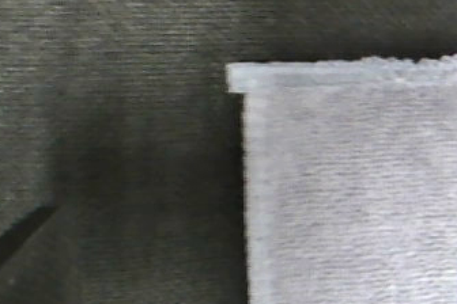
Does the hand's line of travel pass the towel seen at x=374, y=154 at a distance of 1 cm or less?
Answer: no
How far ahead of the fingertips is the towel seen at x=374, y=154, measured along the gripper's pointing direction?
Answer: 3.8 cm in the pointing direction.
